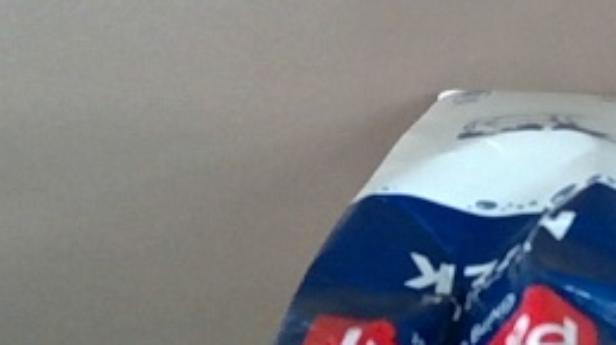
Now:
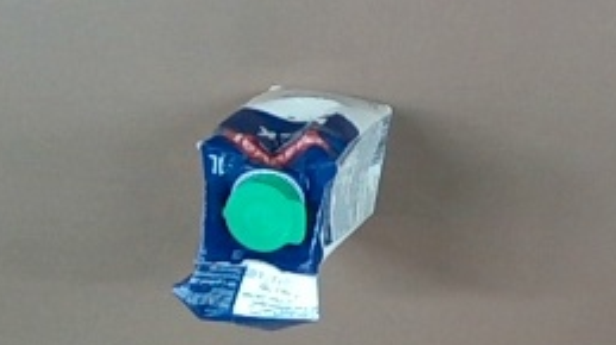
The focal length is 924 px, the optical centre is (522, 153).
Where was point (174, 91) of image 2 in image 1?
[250, 130]
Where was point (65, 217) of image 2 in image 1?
out of view
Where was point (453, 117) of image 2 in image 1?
out of view
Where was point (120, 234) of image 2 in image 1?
out of view
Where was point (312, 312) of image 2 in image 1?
out of view
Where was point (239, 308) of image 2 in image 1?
out of view
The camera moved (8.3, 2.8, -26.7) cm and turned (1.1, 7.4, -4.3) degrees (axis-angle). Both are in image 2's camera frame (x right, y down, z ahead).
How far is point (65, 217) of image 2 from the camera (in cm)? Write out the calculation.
Match in image 1: out of view, so can't triangulate
Depth by eye ~ 57.5 cm
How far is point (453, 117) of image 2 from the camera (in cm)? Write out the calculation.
Match in image 1: out of view, so can't triangulate
Depth by eye ~ 57.2 cm
